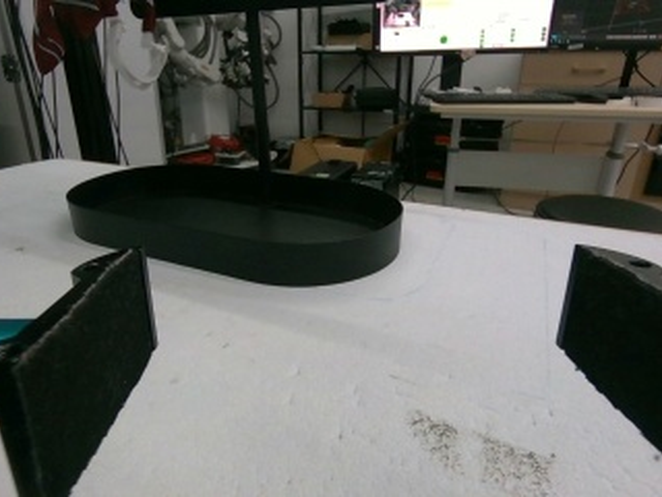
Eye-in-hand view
> The spot at (205,65) is how far from the tray at pixel (284,257)? Answer in a sentence.
The straight-line distance between the tray at pixel (284,257) and the spot at (205,65) is 287 centimeters.
> Is the spot at (472,77) nearer the camera than the spot at (619,158), or is it the reverse? Answer in a sentence.
Depth-wise, of the spot at (472,77) and the spot at (619,158), the nearer is the spot at (619,158).
> Which is at less depth: the spot at (205,65) or the tray at pixel (284,257)? Answer in a sentence.
Of the spot at (205,65) and the tray at pixel (284,257), the shallower in depth is the tray at pixel (284,257).
> What's the camera depth reading for the spot at (607,355)? Answer in a sentence.
Along the camera's viewing axis, the spot at (607,355) is 9 centimeters out.
